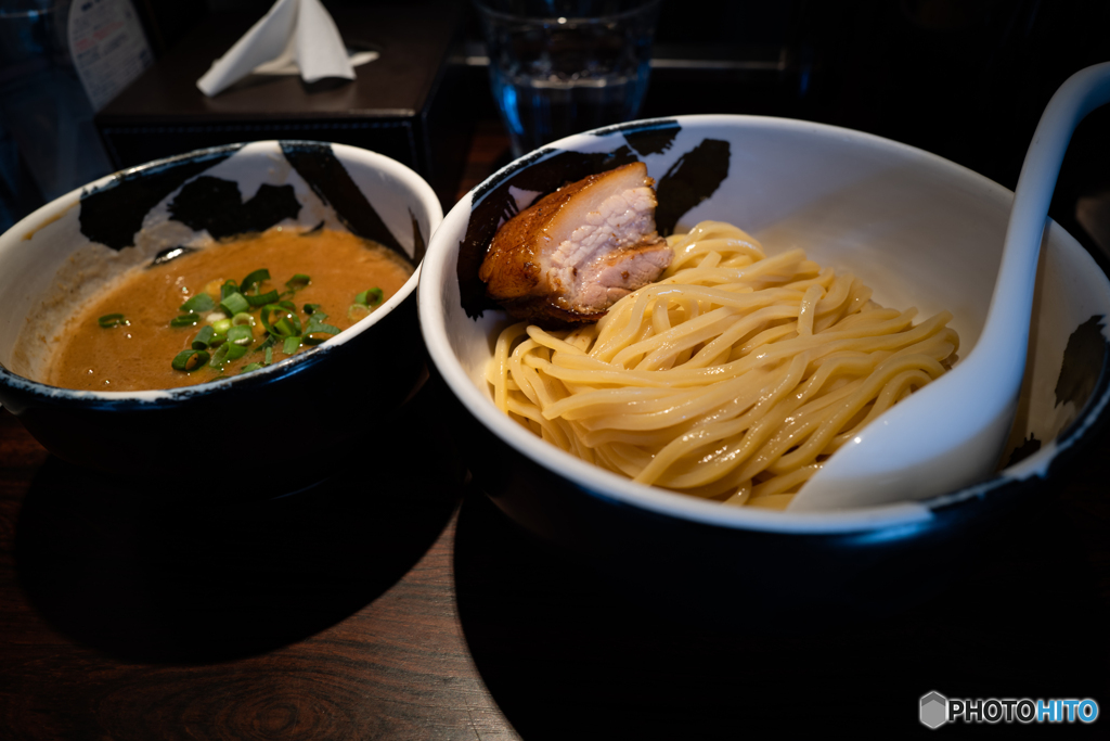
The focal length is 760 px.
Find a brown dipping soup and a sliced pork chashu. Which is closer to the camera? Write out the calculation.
Brown dipping soup: at (206, 273), depth: about 27.2 cm
Sliced pork chashu: at (579, 248), depth: about 22.7 cm
Comparison: 22.7 < 27.2
Closer to the camera: sliced pork chashu
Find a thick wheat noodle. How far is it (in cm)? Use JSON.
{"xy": [720, 372], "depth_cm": 20.5}
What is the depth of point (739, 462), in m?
0.19
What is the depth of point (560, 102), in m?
0.36
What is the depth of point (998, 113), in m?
0.27
